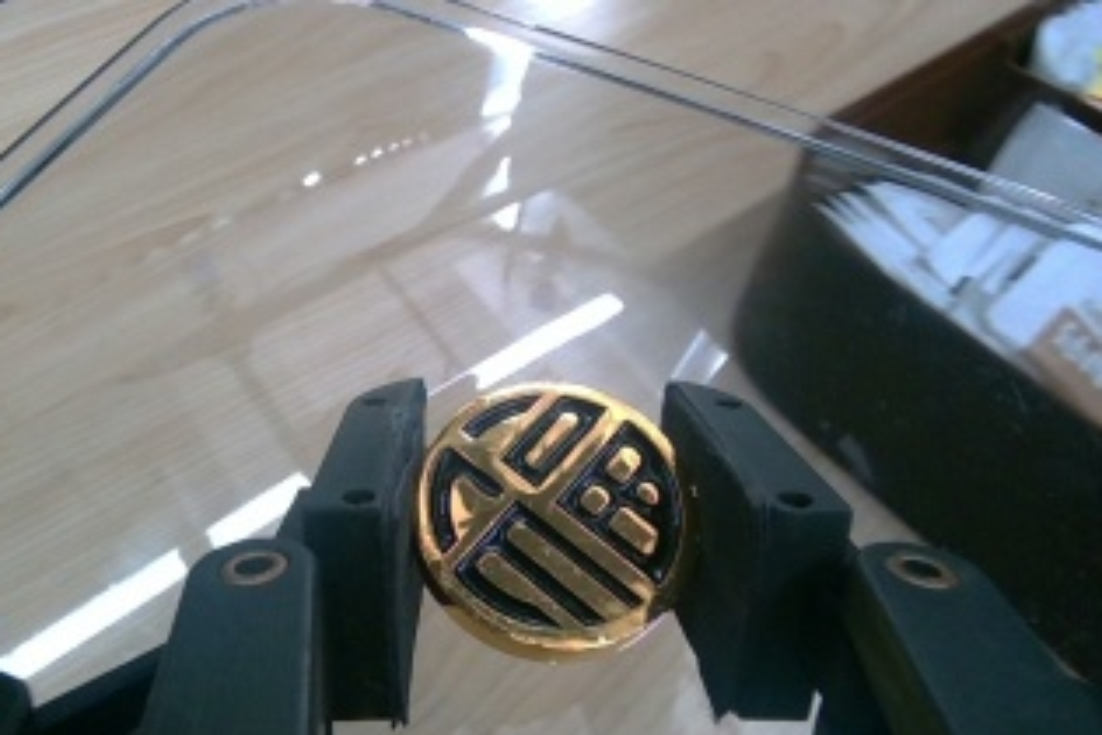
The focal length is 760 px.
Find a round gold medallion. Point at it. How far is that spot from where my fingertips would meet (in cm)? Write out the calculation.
Where the fingertips would meet: pixel (537, 471), depth ≈ 11.4 cm
Round gold medallion: pixel (551, 498), depth ≈ 9.3 cm
Ahead = object depth - fingertip depth = 9.3 - 11.4 = -2.1 cm
Right of the fingertips ≈ 0.0 cm
Down from the fingertips ≈ 0.2 cm
Total distance = √(ahead² + right² + down²) = √((-2.1)² + 0.0² + 0.2²) = 2.1 cm
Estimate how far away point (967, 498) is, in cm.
18.8
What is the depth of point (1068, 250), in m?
0.211
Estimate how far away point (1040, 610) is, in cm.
18.6
